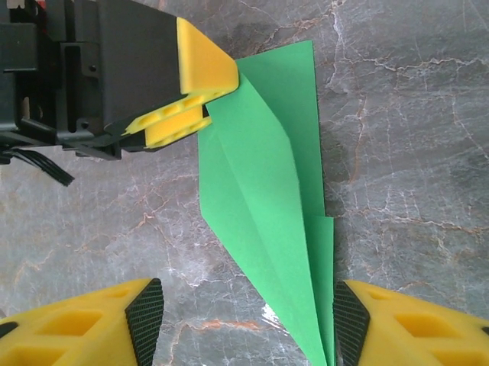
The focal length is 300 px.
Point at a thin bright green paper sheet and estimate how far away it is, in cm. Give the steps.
Pixel: (277, 98)
Endpoints: (248, 57), (279, 317)
Apparent size = sqrt((279 - 248)^2 + (317 - 57)^2) = 262 px
True size ≈ 15.9 cm
Distance = focal length * true size / apparent size = 300 * 15.9 / 262 = 18.2 cm
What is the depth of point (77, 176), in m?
0.340
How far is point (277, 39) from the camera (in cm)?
17.8
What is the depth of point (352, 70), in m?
0.151
